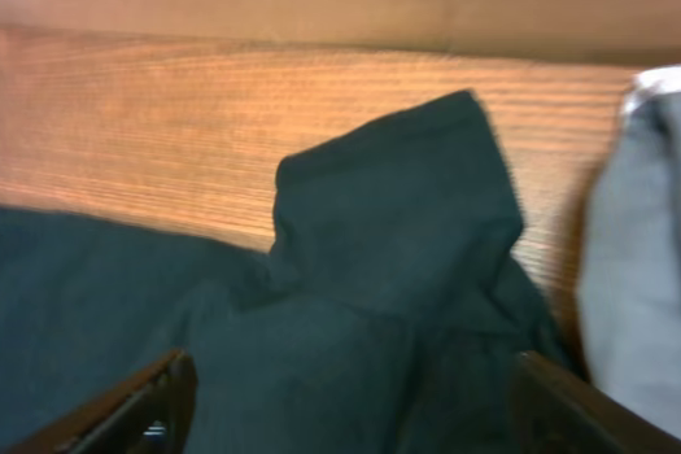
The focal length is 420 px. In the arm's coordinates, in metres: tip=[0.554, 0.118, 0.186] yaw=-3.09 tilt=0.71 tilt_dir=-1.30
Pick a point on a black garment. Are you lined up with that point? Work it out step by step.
Black garment: pixel (352, 332)
Where the gripper would land if lowered vertically: (403, 345)
Offset right in the image ≈ -0.033 m
Offset up in the image ≈ 0.007 m
Image right, in the arm's axes = (cos(yaw), sin(yaw)) = (cos(-3.09), sin(-3.09)) = (-0.999, -0.052)
Image up, in the arm's axes = (-sin(yaw), cos(yaw)) = (0.052, -0.999)
Move = offset right * image right + offset up * image up = -0.033 * (-0.999, -0.052) + 0.007 * (0.052, -0.999) = (0.033, -0.005) m
New position = tip + move = (0.554, 0.118) + (0.033, -0.005) = (0.587, 0.113) m
Length of the move = sqrt(0.033^2 + (-0.005)^2) = 0.033 m
Lined up (within 0.02 m)? 0.033 >= 0.02, so no
